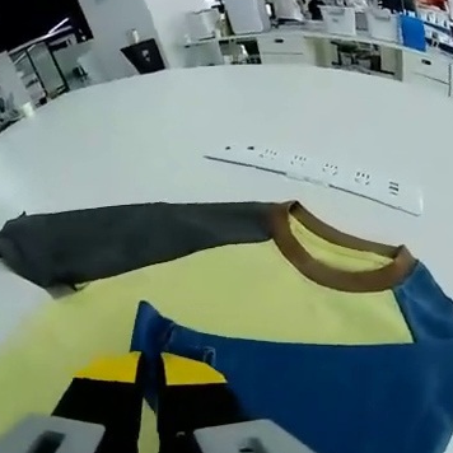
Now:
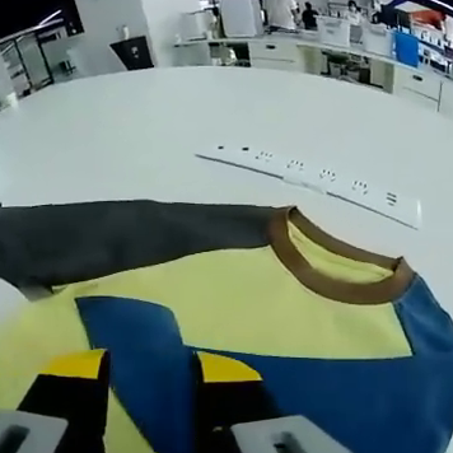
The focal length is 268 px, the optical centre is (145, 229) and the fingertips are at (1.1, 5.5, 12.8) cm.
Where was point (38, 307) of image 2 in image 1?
[62, 304]
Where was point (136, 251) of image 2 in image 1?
[150, 249]
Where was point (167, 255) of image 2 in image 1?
[177, 252]
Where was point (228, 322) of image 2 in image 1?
[232, 312]
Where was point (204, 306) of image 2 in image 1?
[210, 297]
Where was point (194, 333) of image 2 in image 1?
[201, 323]
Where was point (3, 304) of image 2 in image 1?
[29, 303]
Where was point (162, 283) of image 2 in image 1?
[171, 278]
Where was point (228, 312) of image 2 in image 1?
[232, 302]
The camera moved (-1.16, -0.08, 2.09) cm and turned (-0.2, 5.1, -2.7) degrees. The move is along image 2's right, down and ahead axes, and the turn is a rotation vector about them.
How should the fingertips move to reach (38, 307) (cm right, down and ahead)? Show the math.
Same point in image 1: (62, 304)
Lens distortion: too large to triangulate
Estimated depth ≈ 21.6 cm
Right of the camera ≈ -9.4 cm
Down from the camera ≈ 6.9 cm
Offset = (right, down, depth) − fingertips = (-9.4, 6.9, 21.6) − (1.1, 5.5, 12.8) = (-10.5, 1.4, 8.8) cm
Between the fingers? no
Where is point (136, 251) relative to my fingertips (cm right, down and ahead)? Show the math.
Same point in image 1: (150, 249)
Lens distortion: small
Corrected for the turn = (150, 249) rotated by (0.2, -5.1, 2.7) degrees = (125, 248)
Shift in x = 125 − 136 = -11 px
Pixels from centre = 125 − 145 = -20 px
Depth = (focal length × move right − pixels from centre × move ahead) ÷ shift = (268 × (-1.16) − (-20) × 2.09) ÷ (-11) = (-310.88 − (-41.8)) ÷ (-11) = -269.08 ÷ (-11) = 24.5 cm
Right of the camera = (x − centre x) × depth ÷ focal length = (136 − 145) × 24.5 ÷ 268 = -0.8 cm
Down from the camera = (y − centre y) × depth ÷ focal length = (251 − 229) × 24.5 ÷ 268 = 2.0 cm
Offset = (right, down, depth) − fingertips = (-0.8, 2.0, 24.5) − (1.1, 5.5, 12.8) = (-1.9, -3.5, 11.7) cm
Between the fingers? no
